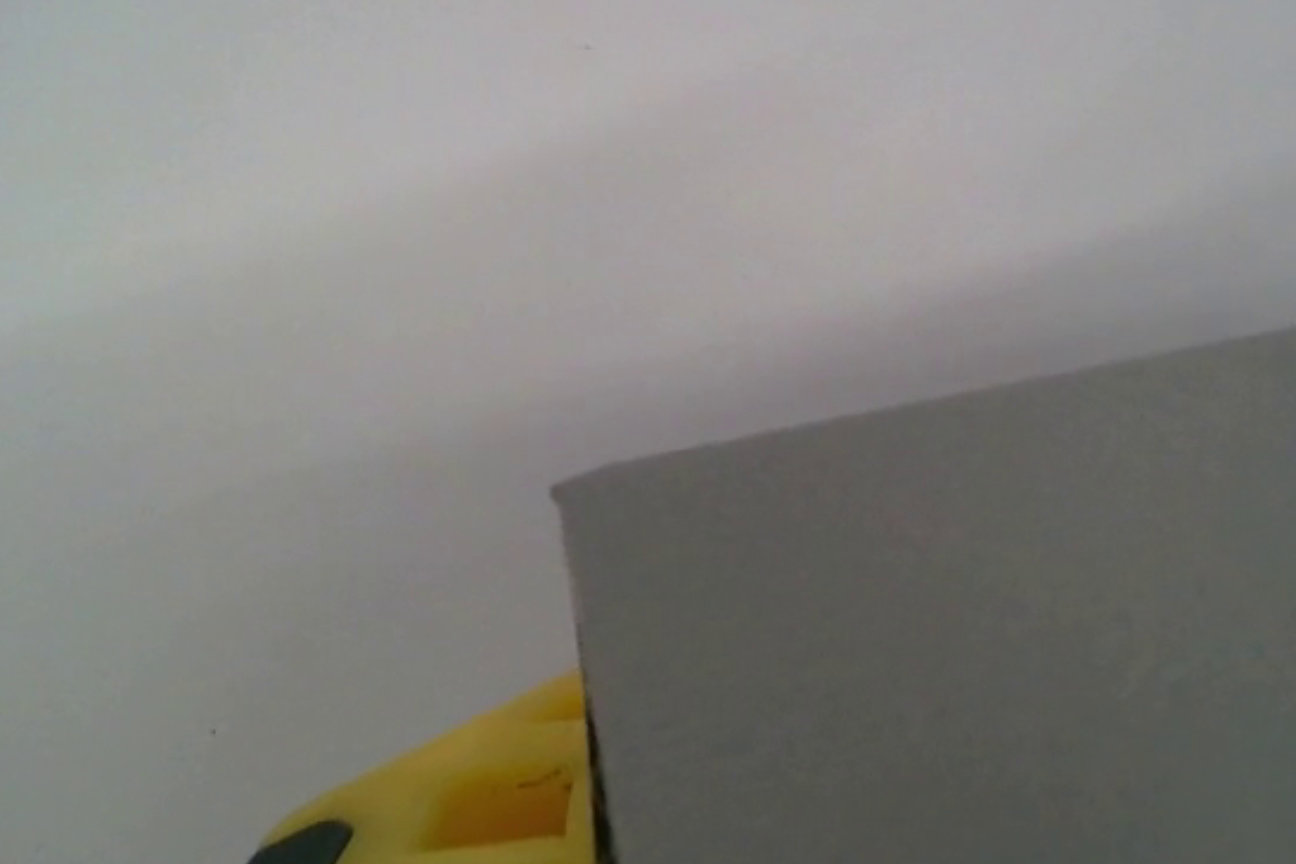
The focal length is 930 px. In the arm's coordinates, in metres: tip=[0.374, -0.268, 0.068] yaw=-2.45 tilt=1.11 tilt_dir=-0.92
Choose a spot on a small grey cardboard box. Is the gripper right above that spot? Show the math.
Small grey cardboard box: pixel (842, 711)
Spot straight below the gripper: (642, 829)
Offset right in the image ≈ 0.011 m
Offset up in the image ≈ -0.006 m, after correcting for the viewing angle (in raw pixels, the point is above the landing spot)
Image right, in the arm's axes = (cos(yaw), sin(yaw)) = (cos(-2.45), sin(-2.45)) = (-0.770, -0.638)
Image up, in the arm's axes = (-sin(yaw), cos(yaw)) = (0.638, -0.770)
Move = offset right × image right + offset up × image up = 0.011 × (-0.770, -0.638) + (-0.006) × (0.638, -0.770) = (-0.012, -0.002) m
Target = tip + move = (0.374, -0.268) + (-0.012, -0.002) = (0.362, -0.270) m
Distance to move = √((-0.012)² + (-0.002)²) = 0.012 m
Lined up (within 0.02 m)? 0.012 < 0.02, so yes
